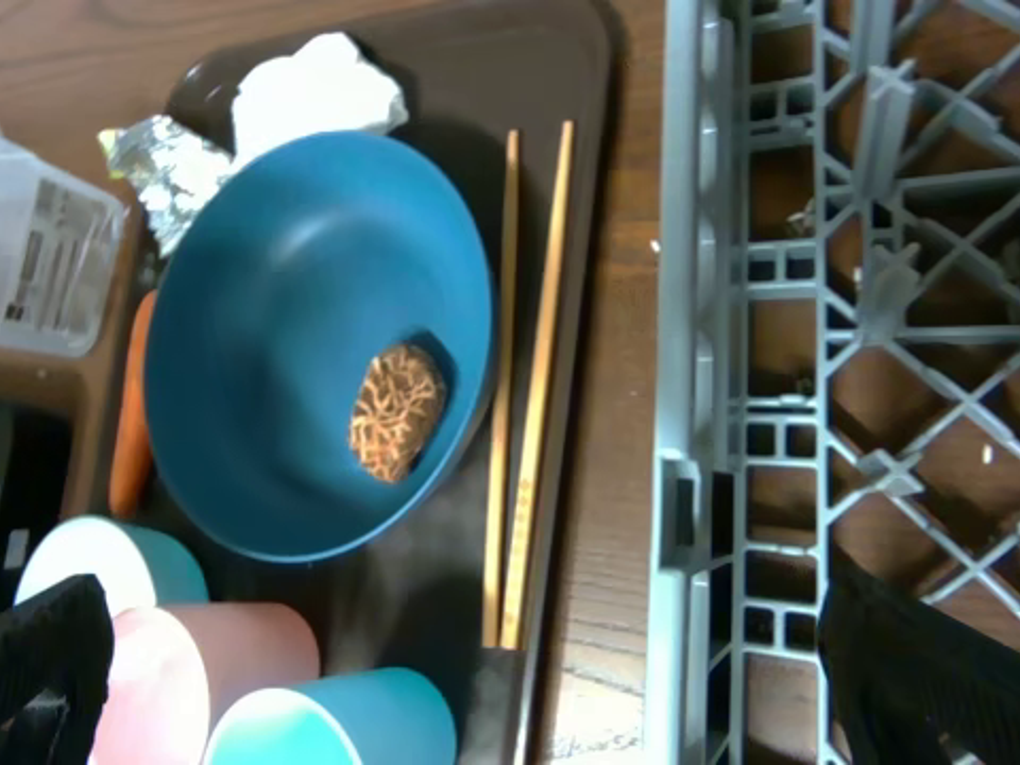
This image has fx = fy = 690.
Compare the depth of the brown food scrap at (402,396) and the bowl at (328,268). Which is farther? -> the bowl
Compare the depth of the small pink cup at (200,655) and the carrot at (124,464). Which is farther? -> the carrot
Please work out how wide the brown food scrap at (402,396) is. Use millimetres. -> 39 millimetres
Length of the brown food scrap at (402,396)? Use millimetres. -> 60 millimetres
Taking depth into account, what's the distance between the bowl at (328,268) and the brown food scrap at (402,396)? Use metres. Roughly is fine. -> 0.10 metres
